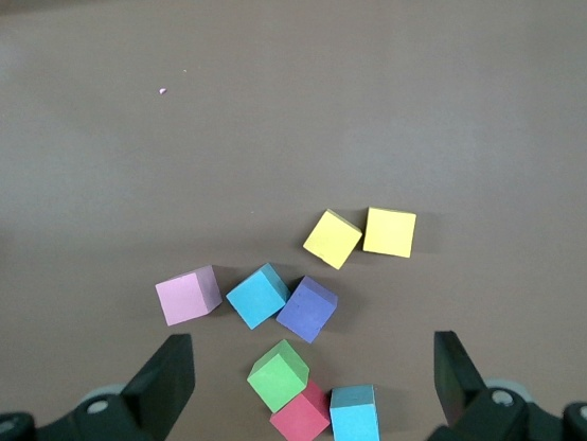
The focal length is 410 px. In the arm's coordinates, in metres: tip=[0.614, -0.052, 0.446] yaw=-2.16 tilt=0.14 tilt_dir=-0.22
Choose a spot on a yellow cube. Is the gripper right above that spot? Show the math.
Yellow cube: at (333, 240)
Spot straight below the gripper: (346, 236)
Gap right in the image ≈ -0.017 m
Gap up in the image ≈ -0.004 m
Image right, in the arm's axes = (cos(yaw), sin(yaw)) = (cos(-2.16), sin(-2.16)) = (-0.556, -0.831)
Image up, in the arm's axes = (-sin(yaw), cos(yaw)) = (0.831, -0.556)
Move = gap right × image right + gap up × image up = -0.017 × (-0.556, -0.831) + (-0.004) × (0.831, -0.556) = (0.006, 0.016) m
New position = tip + move = (0.614, -0.052) + (0.006, 0.016) = (0.620, -0.036) m
Distance to move = √(0.006² + 0.016²) = 0.017 m
Lined up (within 0.02 m)? 0.017 < 0.02, so yes
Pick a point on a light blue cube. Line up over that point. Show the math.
Light blue cube: at (262, 293)
Spot straight below the gripper: (346, 236)
Gap right in the image ≈ -0.115 m
Gap up in the image ≈ -0.076 m
Image right, in the arm's axes = (cos(yaw), sin(yaw)) = (cos(-2.16), sin(-2.16)) = (-0.556, -0.831)
Image up, in the arm's axes = (-sin(yaw), cos(yaw)) = (0.831, -0.556)
Move = gap right × image right + gap up × image up = -0.115 × (-0.556, -0.831) + (-0.076) × (0.831, -0.556) = (0.001, 0.138) m
New position = tip + move = (0.614, -0.052) + (0.001, 0.138) = (0.615, 0.086) m
Distance to move = √(0.001² + 0.138²) = 0.138 m
Lined up before moving (within 0.02 m)? 0.138 ≥ 0.02, so no
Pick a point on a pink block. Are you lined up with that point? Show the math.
Pink block: at (189, 295)
Spot straight below the gripper: (346, 236)
Gap right in the image ≈ -0.213 m
Gap up in the image ≈ -0.077 m
Image right, in the arm's axes = (cos(yaw), sin(yaw)) = (cos(-2.16), sin(-2.16)) = (-0.556, -0.831)
Image up, in the arm's axes = (-sin(yaw), cos(yaw)) = (0.831, -0.556)
Move = gap right × image right + gap up × image up = -0.213 × (-0.556, -0.831) + (-0.077) × (0.831, -0.556) = (0.054, 0.220) m
New position = tip + move = (0.614, -0.052) + (0.054, 0.220) = (0.668, 0.168) m
Distance to move = √(0.054² + 0.220²) = 0.227 m
Lined up (within 0.02 m)? 0.227 ≥ 0.02, so no
